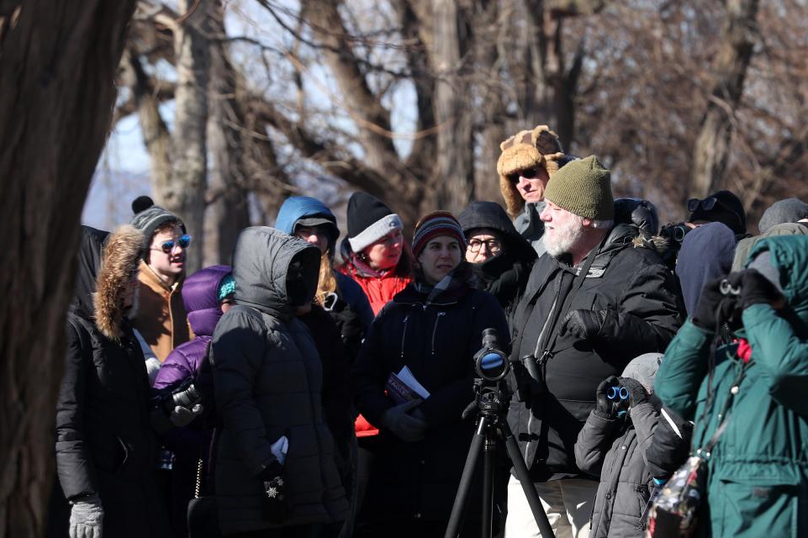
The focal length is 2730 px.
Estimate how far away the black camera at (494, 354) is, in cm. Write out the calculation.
Edges: (492, 328), (492, 381)
Physical size ~ 19.4 cm
Apparent size = 381 - 328 = 53 px
Depth = focal length * physical size / apparent size = 2730 * 19.4 / 53 = 999.3 cm
